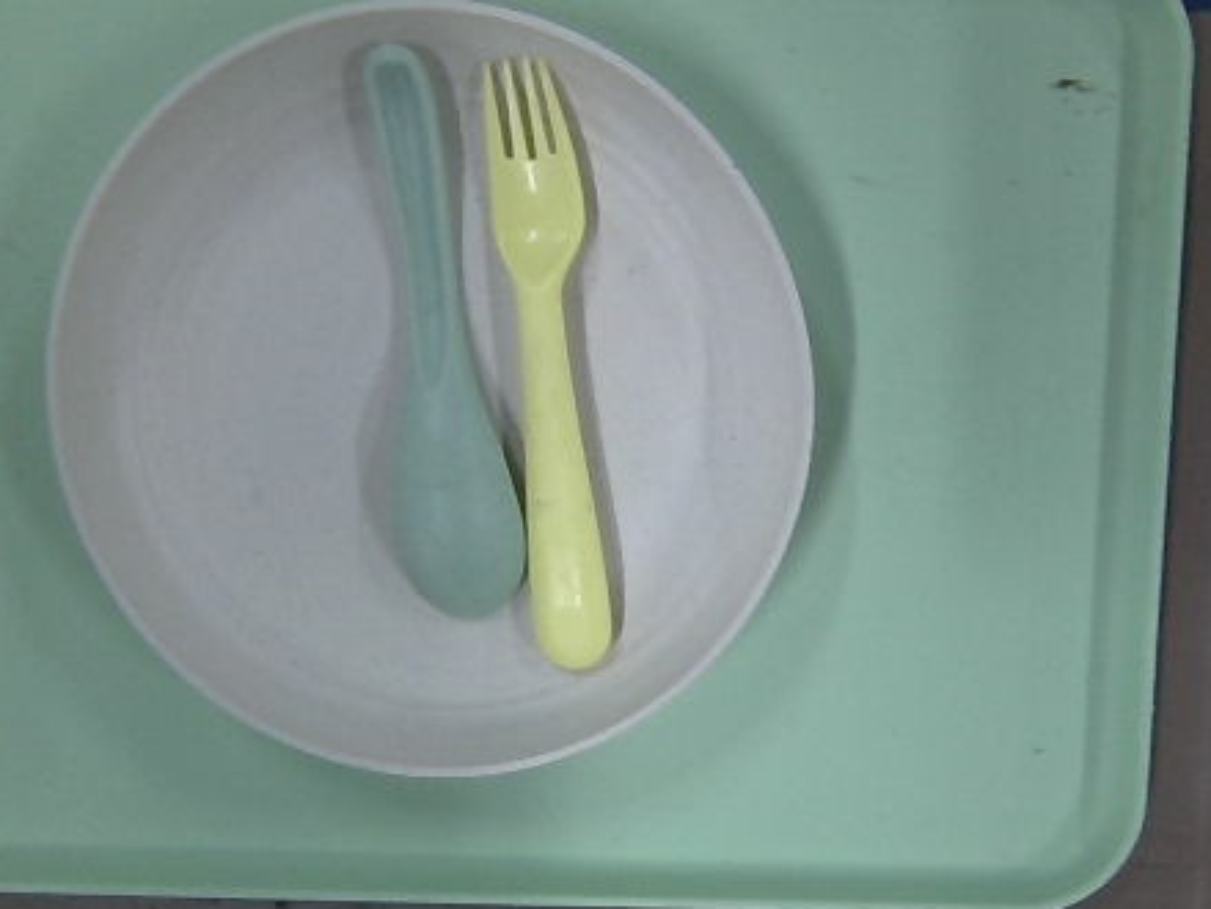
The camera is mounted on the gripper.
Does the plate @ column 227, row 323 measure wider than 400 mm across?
no
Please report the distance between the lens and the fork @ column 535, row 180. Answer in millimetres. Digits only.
334
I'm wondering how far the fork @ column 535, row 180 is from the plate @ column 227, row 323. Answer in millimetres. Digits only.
94
